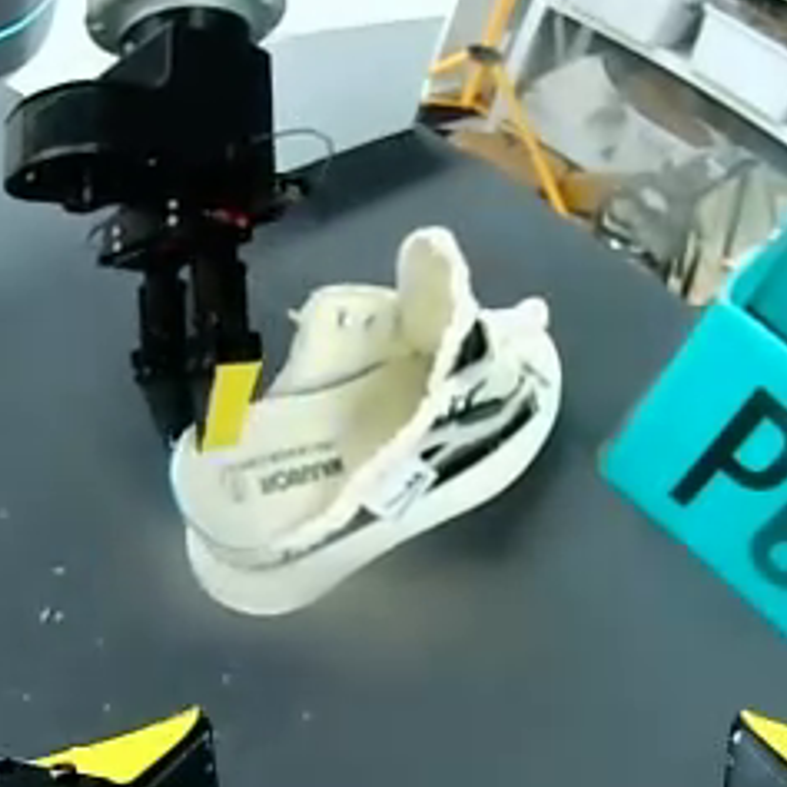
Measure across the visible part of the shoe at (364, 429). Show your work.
Real span ≈ 12.7 cm
Edge pixels: (296, 316), (424, 529)
Span in the image = sqrt((424 - 296)^2 + (529 - 316)^2) = 249 px
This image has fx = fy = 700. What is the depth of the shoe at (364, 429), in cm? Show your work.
Depth = focal length * real span / span in the image = 700 * 12.7 / 249 = 35.7 cm
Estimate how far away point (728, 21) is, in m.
1.674
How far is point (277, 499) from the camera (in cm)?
31.5
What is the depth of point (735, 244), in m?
1.759
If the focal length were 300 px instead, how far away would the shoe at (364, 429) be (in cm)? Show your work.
Depth = focal length * real span / span in the image = 300 * 12.7 / 249 = 15.3 cm
